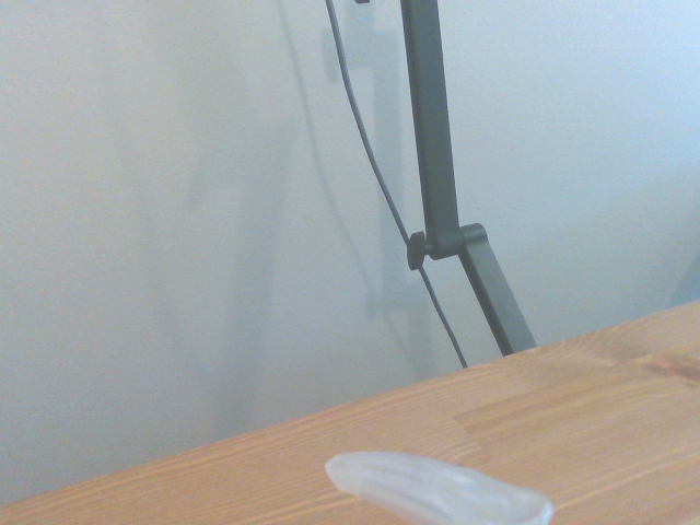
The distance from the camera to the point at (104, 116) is 25.2in.
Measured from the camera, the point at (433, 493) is 15.2in away.
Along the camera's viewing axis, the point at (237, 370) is 31.6in out.
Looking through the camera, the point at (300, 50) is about 27.3in away.
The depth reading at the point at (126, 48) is 24.7in.
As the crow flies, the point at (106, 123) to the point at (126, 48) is 2.8in.
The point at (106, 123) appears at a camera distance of 25.3in.
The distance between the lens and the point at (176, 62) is 25.6in.
